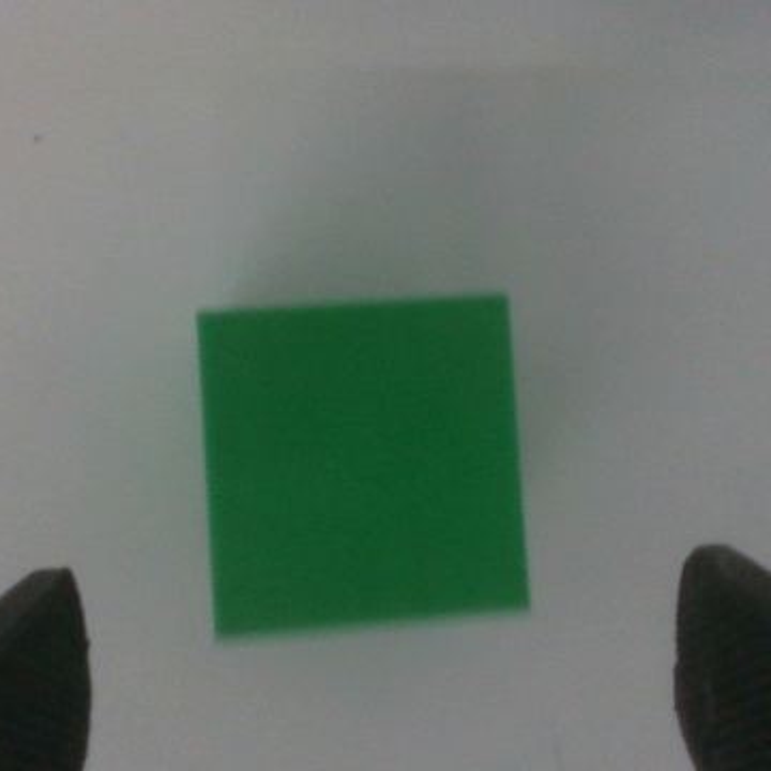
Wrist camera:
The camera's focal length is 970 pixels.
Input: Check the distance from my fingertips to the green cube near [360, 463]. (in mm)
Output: roughly 39 mm
